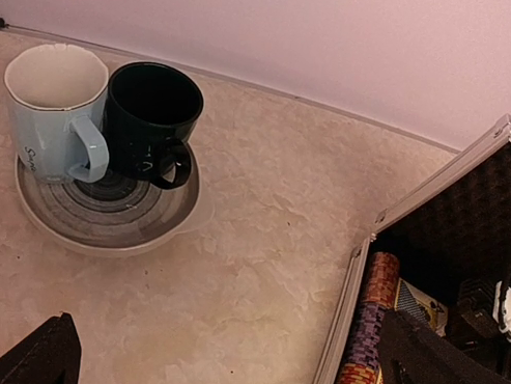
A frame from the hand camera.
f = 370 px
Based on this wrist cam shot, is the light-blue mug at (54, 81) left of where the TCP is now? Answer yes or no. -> yes
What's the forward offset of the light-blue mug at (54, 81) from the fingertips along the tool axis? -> 22.6 centimetres
